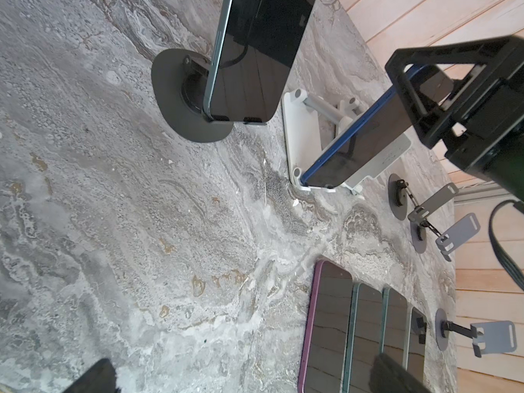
> quick check: the white stand at (293, 143) left or right of the tool tip
Reply in plain English.
Right, judging by the image.
> wrist camera: gripper needs up or down to point at the white stand at (293, 143)? Reply in plain English.
Looks like up.
> Still short of the white stand at (293, 143) after the jaws advance 20 in straight ahead?
nope
